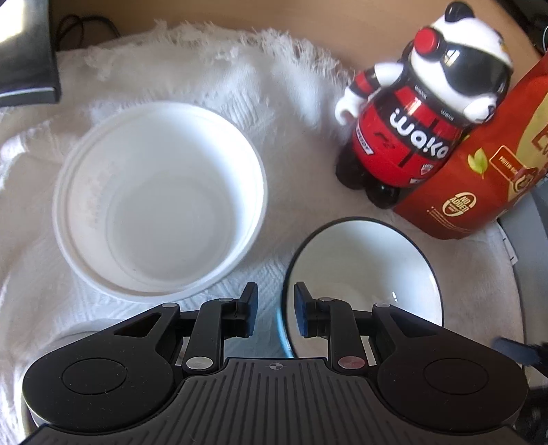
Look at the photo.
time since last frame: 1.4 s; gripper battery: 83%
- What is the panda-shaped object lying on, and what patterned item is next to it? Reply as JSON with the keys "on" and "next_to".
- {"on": "white cloth", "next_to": "red item with a yellow butterfly-like pattern"}
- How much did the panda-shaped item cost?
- I can't tell its price from the photo.
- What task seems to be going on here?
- A gripper seems to be picking up or placing a white bowl.
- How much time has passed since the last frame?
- 1.4 s
- Depth to pixel <375, 407>, please. Tell me briefly.
- 4.2 cm or so.
